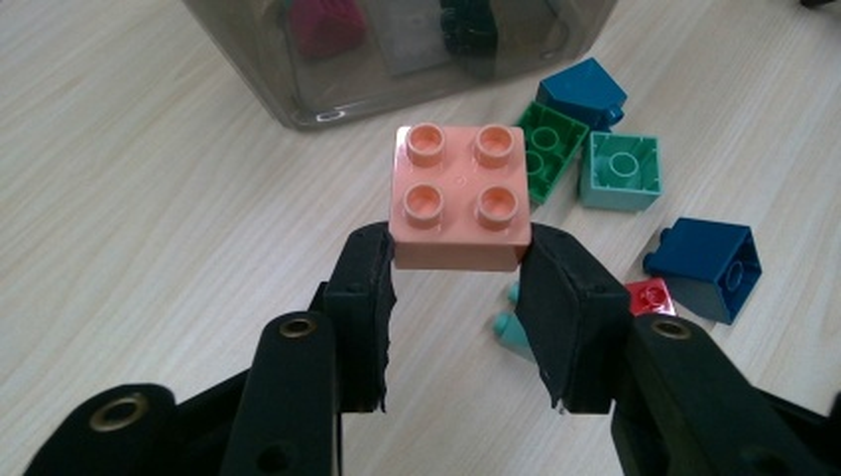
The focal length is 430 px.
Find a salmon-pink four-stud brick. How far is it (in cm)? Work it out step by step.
Position in the image: (461, 195)
Edge pixels: (394, 195), (529, 199)
Span in pixels = sqrt((529 - 394)^2 + (199 - 195)^2) = 135 px
Physical span ≈ 3.1 cm
Depth = focal length * physical span / span in pixels = 430 * 3.1 / 135 = 9.9 cm
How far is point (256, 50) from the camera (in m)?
0.181
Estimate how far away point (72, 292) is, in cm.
22.1
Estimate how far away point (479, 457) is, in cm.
18.1
